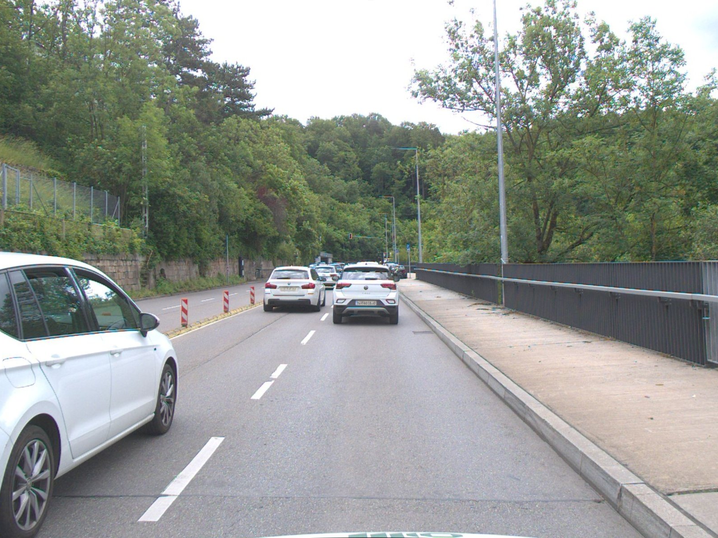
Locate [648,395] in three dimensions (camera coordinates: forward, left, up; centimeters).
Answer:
(760, -305, -127)

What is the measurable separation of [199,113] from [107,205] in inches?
566

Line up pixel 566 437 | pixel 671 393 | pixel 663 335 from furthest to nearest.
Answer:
pixel 663 335
pixel 671 393
pixel 566 437

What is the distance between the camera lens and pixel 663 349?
1069cm

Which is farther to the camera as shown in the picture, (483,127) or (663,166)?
(483,127)

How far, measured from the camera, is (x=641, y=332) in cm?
1151

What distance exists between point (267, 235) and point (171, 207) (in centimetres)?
2708

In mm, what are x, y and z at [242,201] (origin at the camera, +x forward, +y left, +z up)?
(64070, 10220, 5689)

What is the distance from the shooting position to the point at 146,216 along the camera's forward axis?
40496 mm

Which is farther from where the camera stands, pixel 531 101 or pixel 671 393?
pixel 531 101

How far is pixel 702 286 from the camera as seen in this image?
30.8 feet

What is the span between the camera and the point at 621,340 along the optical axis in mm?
12308

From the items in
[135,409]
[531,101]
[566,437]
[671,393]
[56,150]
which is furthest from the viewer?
[56,150]

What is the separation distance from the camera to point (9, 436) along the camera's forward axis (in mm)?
3653

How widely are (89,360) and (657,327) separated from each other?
8741 mm

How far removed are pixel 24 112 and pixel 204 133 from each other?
46.0 ft

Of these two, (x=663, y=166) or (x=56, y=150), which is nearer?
(x=663, y=166)

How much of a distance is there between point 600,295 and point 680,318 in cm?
347

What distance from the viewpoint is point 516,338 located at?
1372cm

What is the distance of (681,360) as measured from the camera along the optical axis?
387 inches

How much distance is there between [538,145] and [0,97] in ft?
111

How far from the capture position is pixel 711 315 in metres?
9.11

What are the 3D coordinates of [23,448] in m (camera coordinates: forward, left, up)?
(3.86, 1.77, -0.91)
